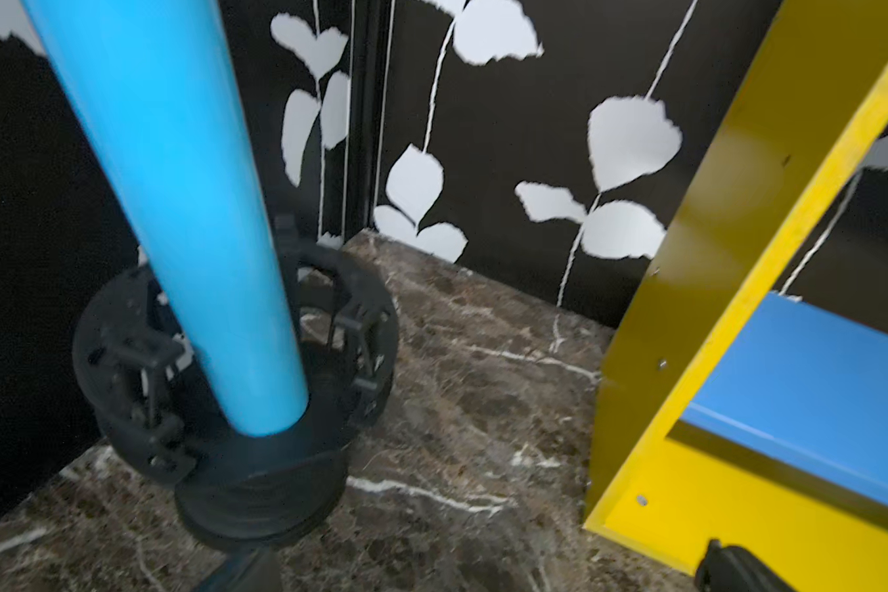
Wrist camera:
How far above or below the gripper's pointing line does the blue microphone-shaped pole at (177, 173) sit in the in-hand camera? Answer in metres. 0.068 up
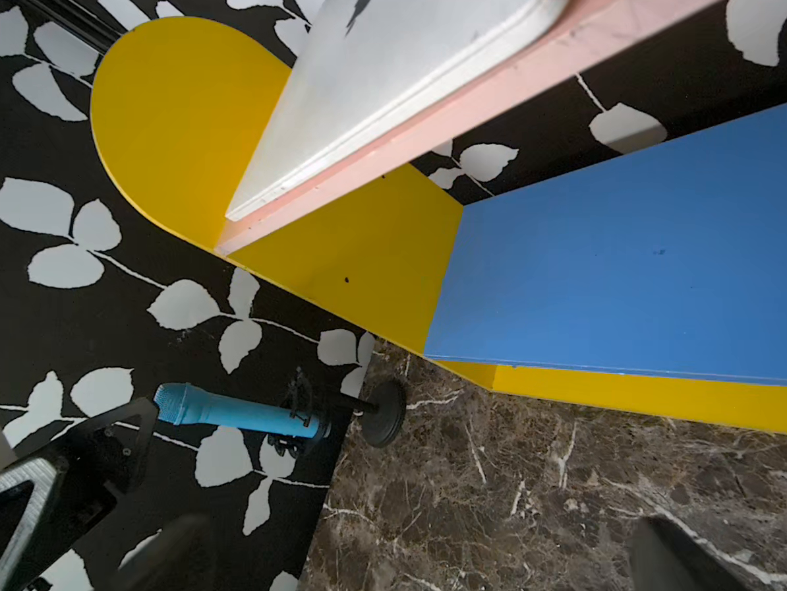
How far above or below the gripper's pointing line does the laptop lid at (425, 33) sit in the in-hand camera? Answer in metres. 0.091 up
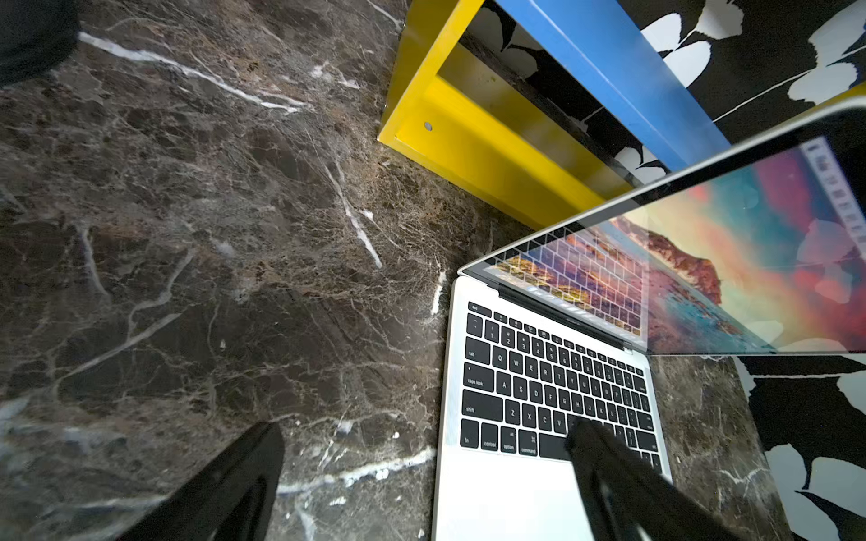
How far above or below the gripper's pointing line does the laptop at (492, 496) sit in the in-hand camera? Answer in metres. 0.139 down
